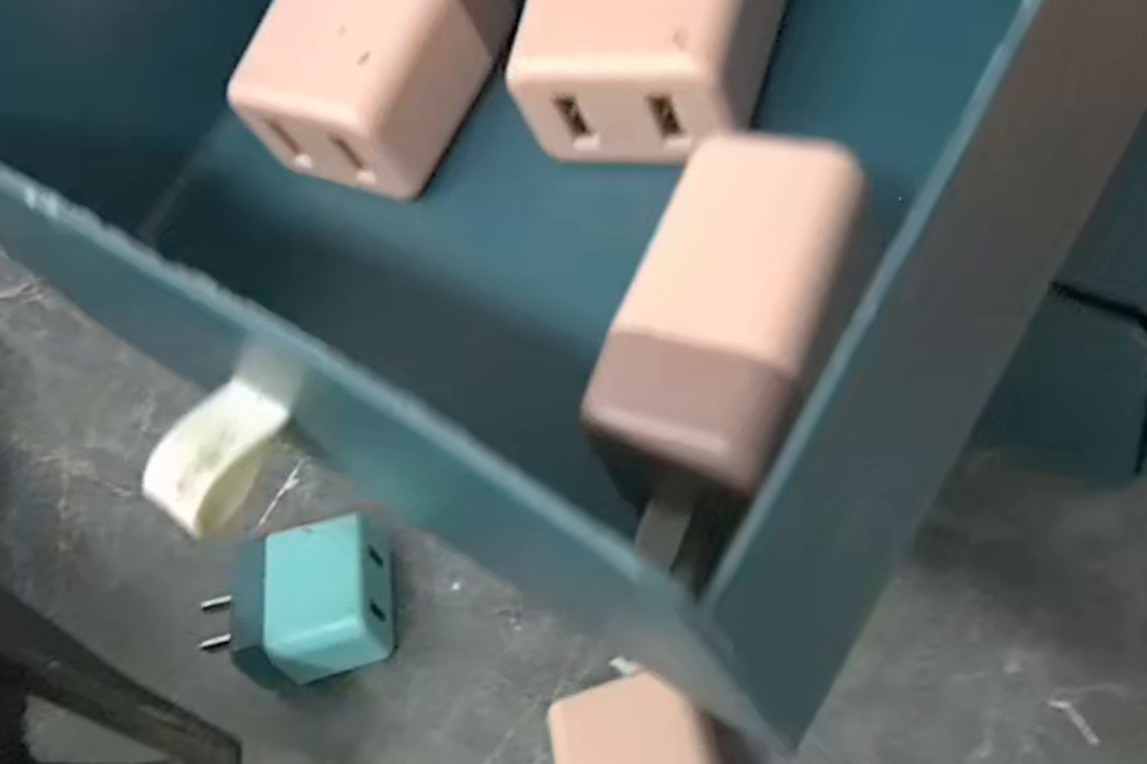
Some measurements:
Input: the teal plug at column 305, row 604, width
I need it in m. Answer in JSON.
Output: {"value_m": 0.050}
